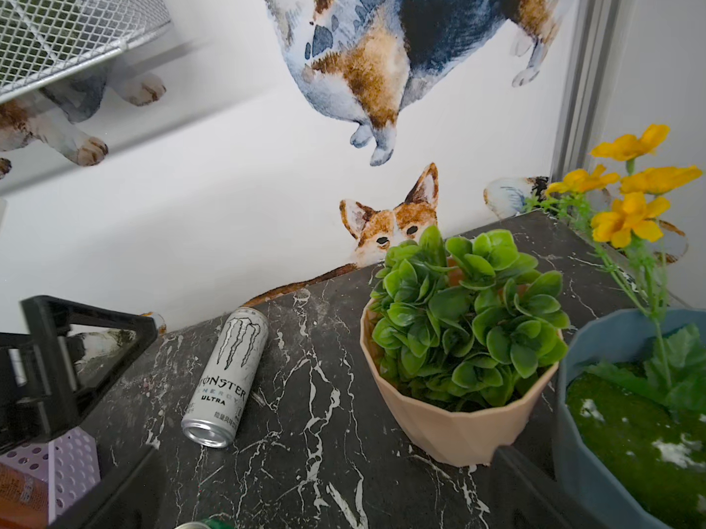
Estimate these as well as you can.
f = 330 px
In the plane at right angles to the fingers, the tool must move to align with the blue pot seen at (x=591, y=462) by 0.133 m right and 0.067 m down.
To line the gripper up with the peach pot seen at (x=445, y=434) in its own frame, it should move 0.080 m right and 0.106 m down.
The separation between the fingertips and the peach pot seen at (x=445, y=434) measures 0.163 m.
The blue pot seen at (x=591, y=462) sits 0.167 m from the camera.
